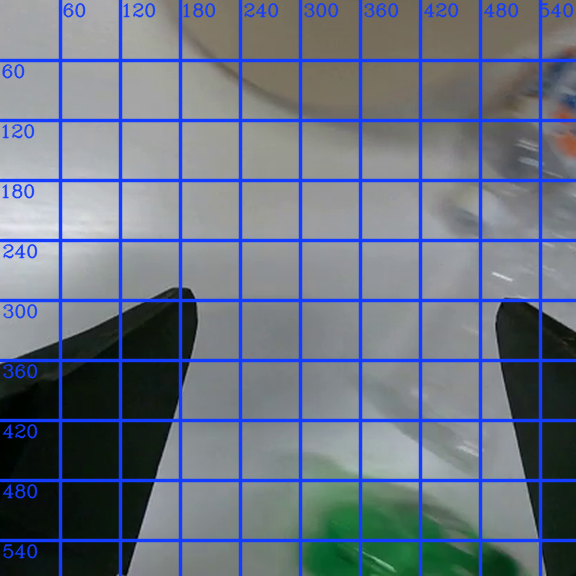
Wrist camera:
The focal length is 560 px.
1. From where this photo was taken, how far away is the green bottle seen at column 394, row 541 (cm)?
34.2
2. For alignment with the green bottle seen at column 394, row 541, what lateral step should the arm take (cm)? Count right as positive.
+2.4
